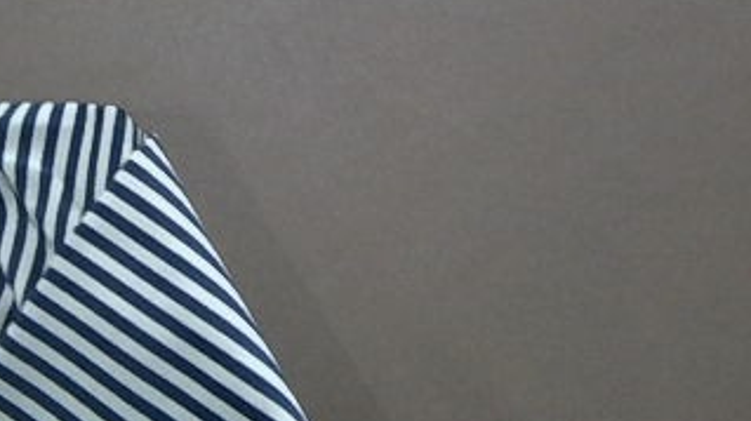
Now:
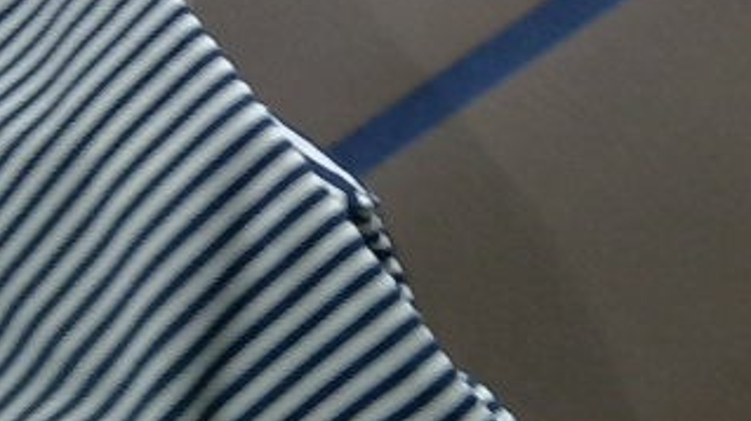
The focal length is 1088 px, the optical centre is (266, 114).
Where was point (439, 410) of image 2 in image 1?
out of view
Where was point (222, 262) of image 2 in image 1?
out of view
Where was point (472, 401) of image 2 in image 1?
out of view
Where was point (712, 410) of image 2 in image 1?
out of view
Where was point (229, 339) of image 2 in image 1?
out of view
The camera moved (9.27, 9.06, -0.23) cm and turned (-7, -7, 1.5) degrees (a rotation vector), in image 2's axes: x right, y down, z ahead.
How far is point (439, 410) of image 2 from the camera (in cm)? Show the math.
In image 1: out of view, so can't triangulate
Depth by eye ≈ 19.6 cm
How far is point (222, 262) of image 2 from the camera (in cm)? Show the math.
In image 1: out of view, so can't triangulate
Depth by eye ≈ 20.2 cm
